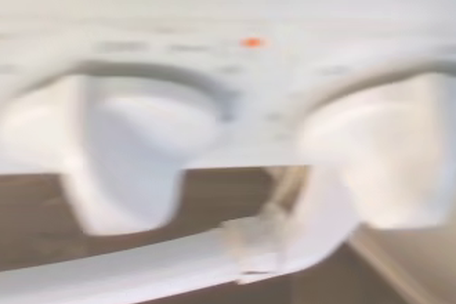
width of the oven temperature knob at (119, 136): 4.1 cm.
